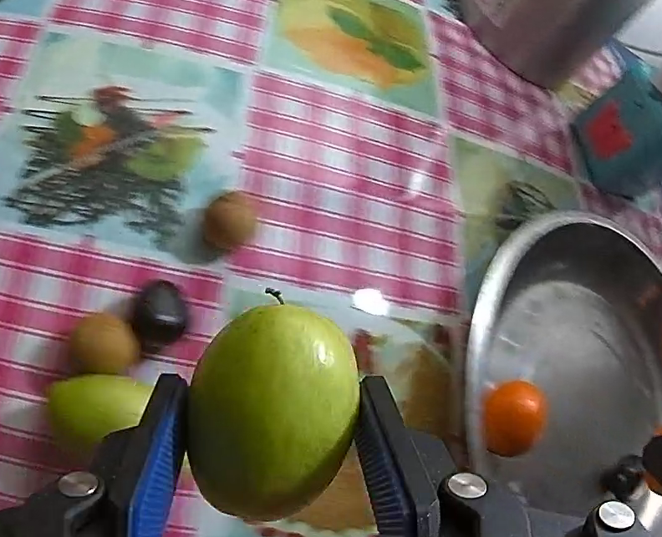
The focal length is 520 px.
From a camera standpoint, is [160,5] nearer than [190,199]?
No

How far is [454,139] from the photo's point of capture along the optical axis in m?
0.30

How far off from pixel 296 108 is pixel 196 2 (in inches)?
3.59

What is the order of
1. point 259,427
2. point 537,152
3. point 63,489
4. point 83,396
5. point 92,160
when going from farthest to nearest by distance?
1. point 537,152
2. point 92,160
3. point 83,396
4. point 259,427
5. point 63,489

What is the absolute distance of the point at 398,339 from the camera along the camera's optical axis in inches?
9.30

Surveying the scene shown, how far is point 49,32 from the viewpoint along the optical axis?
0.22m

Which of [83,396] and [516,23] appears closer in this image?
[83,396]

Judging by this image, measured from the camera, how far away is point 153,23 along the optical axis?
0.810 ft

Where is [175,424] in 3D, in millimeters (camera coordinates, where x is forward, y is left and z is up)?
(94, 30, -31)

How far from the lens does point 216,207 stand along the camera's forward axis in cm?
20.3

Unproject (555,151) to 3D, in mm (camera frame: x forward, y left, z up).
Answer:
(344, -166, 83)

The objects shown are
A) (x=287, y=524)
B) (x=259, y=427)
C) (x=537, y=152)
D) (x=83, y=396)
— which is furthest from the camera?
(x=537, y=152)

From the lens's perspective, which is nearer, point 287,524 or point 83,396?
point 83,396

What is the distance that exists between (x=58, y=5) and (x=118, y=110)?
3.37 inches

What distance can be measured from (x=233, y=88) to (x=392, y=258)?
0.12 m

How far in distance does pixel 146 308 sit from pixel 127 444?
0.10 metres

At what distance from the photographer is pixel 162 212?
213mm

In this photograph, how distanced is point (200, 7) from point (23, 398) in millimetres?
230

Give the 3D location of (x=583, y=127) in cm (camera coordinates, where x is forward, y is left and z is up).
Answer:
(35.6, -20.0, 10.7)

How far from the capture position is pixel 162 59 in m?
0.24

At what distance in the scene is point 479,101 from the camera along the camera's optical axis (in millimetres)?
327

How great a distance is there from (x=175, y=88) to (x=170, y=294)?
11.6 cm

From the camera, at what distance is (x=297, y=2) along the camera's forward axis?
294 mm
